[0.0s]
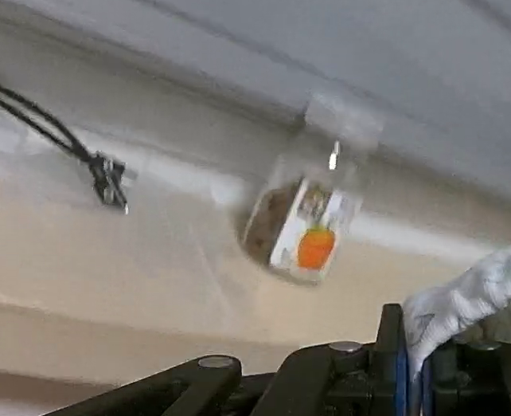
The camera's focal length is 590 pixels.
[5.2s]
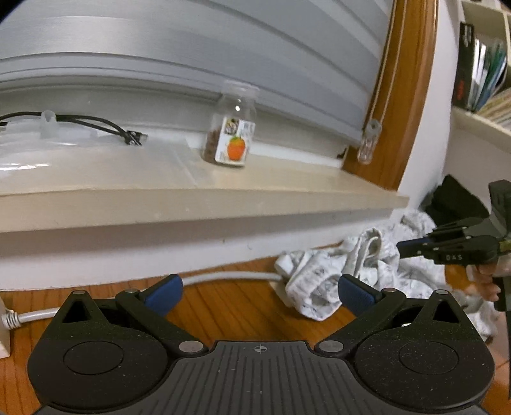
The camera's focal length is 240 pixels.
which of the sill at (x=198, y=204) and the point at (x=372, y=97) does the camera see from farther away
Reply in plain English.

From the camera's viewpoint, the farther of the sill at (x=198, y=204) and the point at (x=372, y=97) is the point at (x=372, y=97).

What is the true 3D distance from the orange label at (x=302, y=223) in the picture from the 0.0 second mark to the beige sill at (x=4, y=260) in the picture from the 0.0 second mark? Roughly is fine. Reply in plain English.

The real-world distance between the orange label at (x=302, y=223) in the picture from the 0.0 second mark and the beige sill at (x=4, y=260) in the picture from the 0.0 second mark is approximately 6 inches.

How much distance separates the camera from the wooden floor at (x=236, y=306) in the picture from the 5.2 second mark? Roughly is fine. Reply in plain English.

The estimated depth of the wooden floor at (x=236, y=306) in the picture from the 5.2 second mark from the camera is 9 inches.

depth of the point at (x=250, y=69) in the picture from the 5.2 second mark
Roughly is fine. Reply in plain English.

Along the camera's viewing axis, the point at (x=250, y=69) in the picture from the 5.2 second mark is 10 inches out.

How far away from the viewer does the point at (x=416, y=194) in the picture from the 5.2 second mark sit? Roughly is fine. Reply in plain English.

The range from the camera to the point at (x=416, y=194) in the picture from the 5.2 second mark is 25 inches.

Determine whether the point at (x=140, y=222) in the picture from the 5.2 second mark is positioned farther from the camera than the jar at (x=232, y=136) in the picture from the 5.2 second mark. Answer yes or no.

No.

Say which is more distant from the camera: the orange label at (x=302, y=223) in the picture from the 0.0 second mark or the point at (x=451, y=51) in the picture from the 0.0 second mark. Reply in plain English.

Of the orange label at (x=302, y=223) in the picture from the 0.0 second mark and the point at (x=451, y=51) in the picture from the 0.0 second mark, the one farther from the camera is the point at (x=451, y=51) in the picture from the 0.0 second mark.

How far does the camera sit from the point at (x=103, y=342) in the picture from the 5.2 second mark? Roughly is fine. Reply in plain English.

The distance between the lens and the point at (x=103, y=342) in the picture from the 5.2 second mark is 2 inches.

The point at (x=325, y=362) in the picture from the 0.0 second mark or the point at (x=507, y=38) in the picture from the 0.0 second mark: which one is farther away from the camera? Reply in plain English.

Looking at the point at (x=325, y=362) in the picture from the 0.0 second mark and the point at (x=507, y=38) in the picture from the 0.0 second mark, the one further back is the point at (x=507, y=38) in the picture from the 0.0 second mark.

